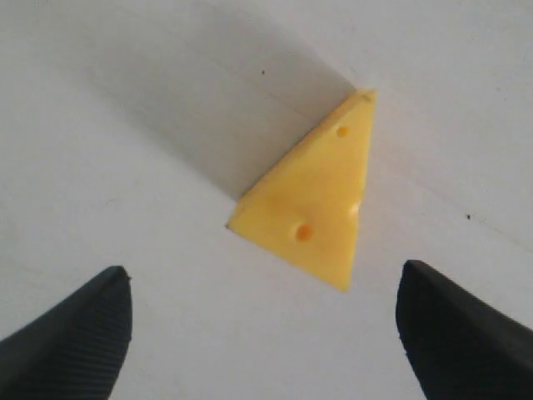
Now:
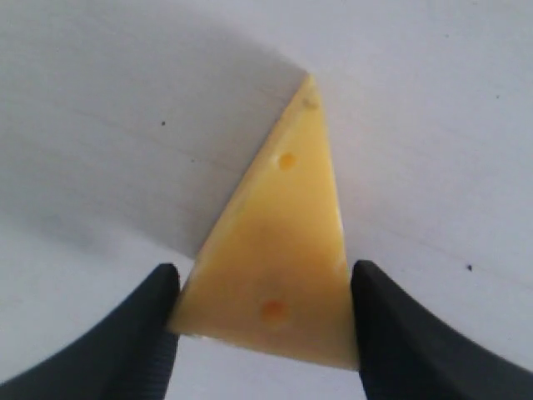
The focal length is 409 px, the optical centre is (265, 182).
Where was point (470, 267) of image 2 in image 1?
[468, 217]
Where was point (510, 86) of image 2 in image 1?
[509, 83]
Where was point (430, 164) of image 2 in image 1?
[449, 131]
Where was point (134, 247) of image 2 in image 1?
[225, 165]
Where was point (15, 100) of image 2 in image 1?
[167, 44]
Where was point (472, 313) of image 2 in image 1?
[467, 252]
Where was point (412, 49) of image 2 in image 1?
[447, 49]
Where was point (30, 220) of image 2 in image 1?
[153, 134]
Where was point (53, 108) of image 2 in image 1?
[193, 54]
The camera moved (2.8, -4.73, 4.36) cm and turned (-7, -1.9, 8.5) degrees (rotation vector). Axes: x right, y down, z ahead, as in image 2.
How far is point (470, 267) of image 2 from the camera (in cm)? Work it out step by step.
In image 1: (468, 217)
Lens distortion: small
With the camera's turn undone = (468, 217) rotated by (7, 1.9, -8.5) degrees = (485, 135)
Disparity in y = 135 - 267 = -132 px
Pixels from centre = 135 - 182 = -47 px
Depth = (focal length * move down - pixels from centre * move ahead) / disparity = (409 * (-4.73) - (-47) * 4.36) / (-132) = (-1934.57 - (-204.92)) / (-132) = -1729.65 / (-132) = 13.1 cm
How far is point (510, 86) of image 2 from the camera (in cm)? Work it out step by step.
In image 1: (509, 83)
Lens distortion: small
With the camera's turn undone = (509, 83) rotated by (7, 1.9, -8.5) degrees = (517, -13)
Disparity in y = -13 - 86 = -99 px
Pixels from centre = -13 - 182 = -195 px
Depth = (focal length * move down - pixels from centre * move ahead) / disparity = (409 * (-4.73) - (-195) * 4.36) / (-99) = (-1934.57 - (-850.2)) / (-99) = -1084.37 / (-99) = 11.0 cm
